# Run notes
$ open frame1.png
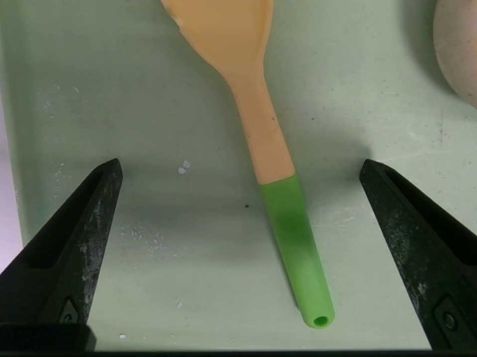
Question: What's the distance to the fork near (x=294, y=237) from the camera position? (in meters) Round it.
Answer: The camera is 0.13 m from the fork near (x=294, y=237).

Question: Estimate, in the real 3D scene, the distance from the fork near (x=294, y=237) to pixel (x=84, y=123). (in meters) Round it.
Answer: Estimated: 0.09 m.

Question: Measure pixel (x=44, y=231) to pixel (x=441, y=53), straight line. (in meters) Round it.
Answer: roughly 0.13 m

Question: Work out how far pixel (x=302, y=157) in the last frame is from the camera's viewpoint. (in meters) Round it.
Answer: It's roughly 0.13 m from the lens.

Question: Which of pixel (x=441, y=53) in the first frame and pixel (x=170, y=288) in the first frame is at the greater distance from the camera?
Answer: Pixel (x=170, y=288) in the first frame.

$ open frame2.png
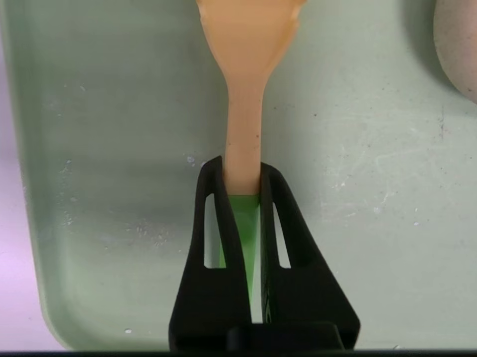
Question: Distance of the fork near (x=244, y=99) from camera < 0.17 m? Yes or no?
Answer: yes

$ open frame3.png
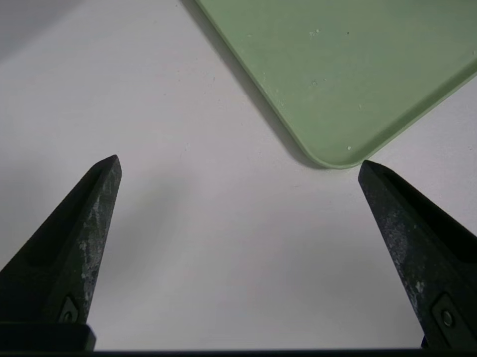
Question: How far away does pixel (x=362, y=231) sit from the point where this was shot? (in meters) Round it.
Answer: Roughly 0.26 m from the viewpoint.

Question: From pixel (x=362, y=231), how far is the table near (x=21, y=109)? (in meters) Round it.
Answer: Close to 0.28 m.

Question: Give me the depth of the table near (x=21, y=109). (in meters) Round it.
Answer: The depth is 0.23 m.

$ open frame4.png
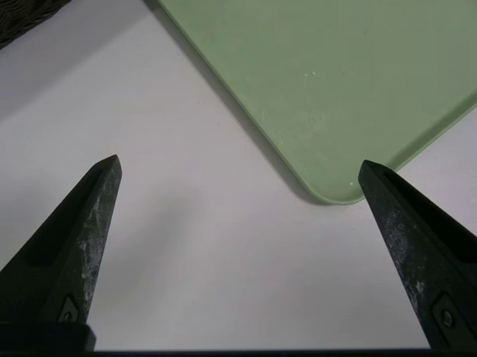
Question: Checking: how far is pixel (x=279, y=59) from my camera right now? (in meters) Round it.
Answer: Maybe 0.27 m.

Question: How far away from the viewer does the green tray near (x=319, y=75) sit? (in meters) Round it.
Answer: Roughly 0.27 m from the viewpoint.

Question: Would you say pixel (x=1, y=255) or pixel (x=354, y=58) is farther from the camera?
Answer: Pixel (x=354, y=58) is more distant.

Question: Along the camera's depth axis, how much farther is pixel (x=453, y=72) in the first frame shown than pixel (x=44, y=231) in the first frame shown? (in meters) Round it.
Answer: About 0.03 m.

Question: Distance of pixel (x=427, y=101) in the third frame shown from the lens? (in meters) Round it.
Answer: It's about 0.27 m away.

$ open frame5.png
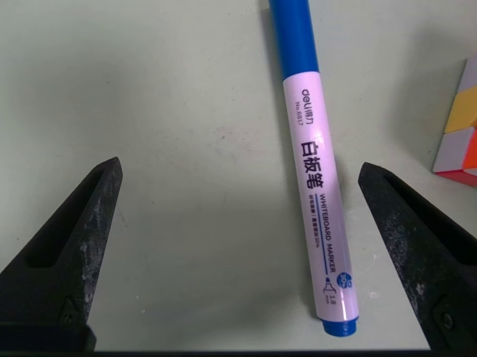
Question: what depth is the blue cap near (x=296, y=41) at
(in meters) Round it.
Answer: The depth is 0.13 m.

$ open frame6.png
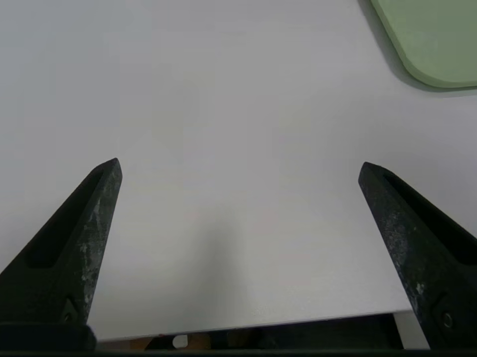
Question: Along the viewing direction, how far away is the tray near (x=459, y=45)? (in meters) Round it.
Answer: Approximately 0.32 m.

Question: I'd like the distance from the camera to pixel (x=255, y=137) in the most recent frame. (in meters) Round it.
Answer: Close to 0.26 m.

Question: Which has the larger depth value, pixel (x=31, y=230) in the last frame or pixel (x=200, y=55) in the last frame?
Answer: Pixel (x=200, y=55) in the last frame is the farther one.

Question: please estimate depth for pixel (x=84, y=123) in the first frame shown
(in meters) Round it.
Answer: 0.12 m or so.

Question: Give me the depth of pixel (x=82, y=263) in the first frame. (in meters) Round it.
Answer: Approximately 0.08 m.

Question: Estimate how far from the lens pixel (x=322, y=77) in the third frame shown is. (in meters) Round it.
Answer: Maybe 0.26 m.

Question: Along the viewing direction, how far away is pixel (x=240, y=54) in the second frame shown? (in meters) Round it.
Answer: 0.12 m.

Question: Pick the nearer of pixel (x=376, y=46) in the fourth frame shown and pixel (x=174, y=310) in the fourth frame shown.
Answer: Pixel (x=174, y=310) in the fourth frame shown, by the look of it.

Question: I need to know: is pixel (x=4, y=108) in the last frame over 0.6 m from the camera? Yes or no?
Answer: no

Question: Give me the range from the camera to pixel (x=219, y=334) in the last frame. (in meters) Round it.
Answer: I'd estimate 0.19 m.

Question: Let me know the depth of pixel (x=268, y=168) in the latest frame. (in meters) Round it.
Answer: I'd say 0.25 m.

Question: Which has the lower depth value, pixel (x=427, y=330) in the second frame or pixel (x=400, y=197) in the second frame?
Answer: Pixel (x=400, y=197) in the second frame.

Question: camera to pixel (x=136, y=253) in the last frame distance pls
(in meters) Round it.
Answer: I'd estimate 0.21 m.

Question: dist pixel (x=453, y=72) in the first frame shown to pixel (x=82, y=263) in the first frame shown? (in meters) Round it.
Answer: Estimated: 0.13 m.

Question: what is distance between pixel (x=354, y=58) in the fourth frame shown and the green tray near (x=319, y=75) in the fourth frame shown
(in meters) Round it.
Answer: Just about 0.03 m.

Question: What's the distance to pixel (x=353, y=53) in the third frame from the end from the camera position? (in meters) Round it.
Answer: It's 0.28 m away.

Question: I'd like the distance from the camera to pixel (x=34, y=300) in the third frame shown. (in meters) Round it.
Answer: Pixel (x=34, y=300) in the third frame shown sits about 0.06 m away.

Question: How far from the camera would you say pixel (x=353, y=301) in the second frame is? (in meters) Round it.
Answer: It's about 0.15 m away.

